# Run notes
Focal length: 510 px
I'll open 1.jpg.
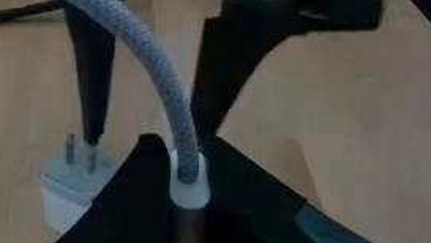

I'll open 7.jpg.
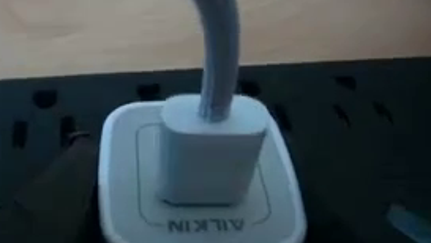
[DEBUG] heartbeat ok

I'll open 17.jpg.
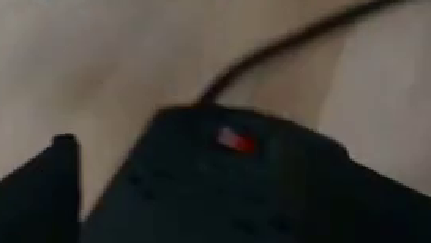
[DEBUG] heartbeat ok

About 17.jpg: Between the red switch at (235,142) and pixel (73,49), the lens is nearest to the red switch at (235,142).
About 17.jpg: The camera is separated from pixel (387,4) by 0.378 m.
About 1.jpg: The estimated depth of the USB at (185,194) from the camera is 0.089 m.
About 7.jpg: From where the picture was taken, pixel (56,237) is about 0.063 m away.
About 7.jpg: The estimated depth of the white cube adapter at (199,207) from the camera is 0.081 m.
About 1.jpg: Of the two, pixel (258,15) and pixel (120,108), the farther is pixel (120,108).
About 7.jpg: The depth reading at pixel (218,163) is 0.077 m.
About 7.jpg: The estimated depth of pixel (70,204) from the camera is 0.072 m.
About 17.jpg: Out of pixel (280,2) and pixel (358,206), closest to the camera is pixel (358,206).
